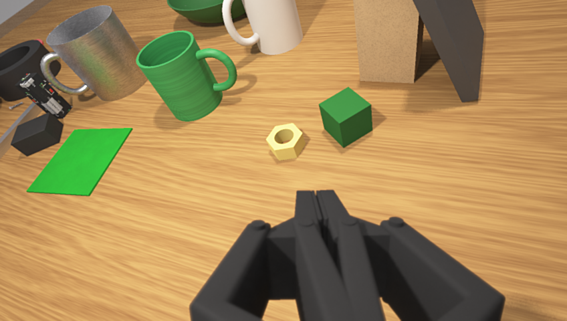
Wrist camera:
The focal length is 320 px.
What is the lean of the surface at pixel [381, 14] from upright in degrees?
0

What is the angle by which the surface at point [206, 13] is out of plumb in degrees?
29

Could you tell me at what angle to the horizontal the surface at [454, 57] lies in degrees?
90

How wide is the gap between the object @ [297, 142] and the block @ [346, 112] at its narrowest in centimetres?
2.6

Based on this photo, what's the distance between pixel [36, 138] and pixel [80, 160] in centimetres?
8.5

